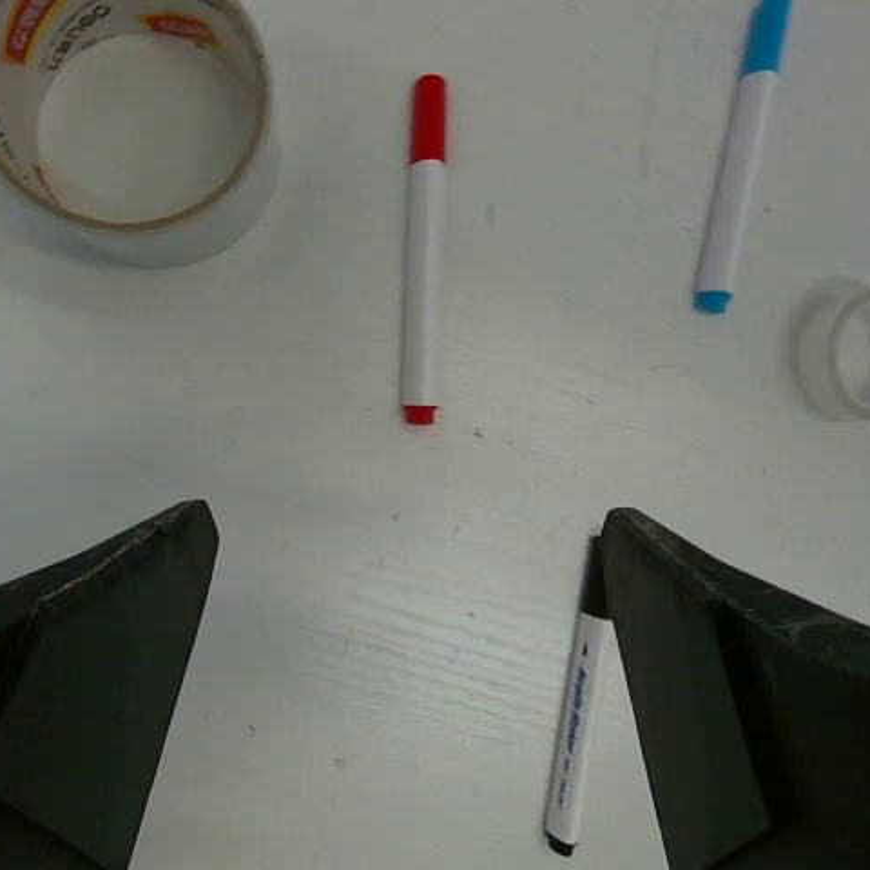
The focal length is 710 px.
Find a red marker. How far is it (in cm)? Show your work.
Location: (430, 95)
Edges: (417, 425), (431, 75)
Span in pixels = √((431 - 417)² + (425 - 75)²) = 350 px
Physical span ≈ 12.3 cm
Distance = focal length · physical span / span in pixels = 710 · 12.3 / 350 = 25.0 cm
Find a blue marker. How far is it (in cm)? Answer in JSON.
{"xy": [731, 171], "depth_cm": 27.1}
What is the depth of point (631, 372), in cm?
27.4
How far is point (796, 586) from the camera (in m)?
0.289
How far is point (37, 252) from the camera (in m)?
0.238
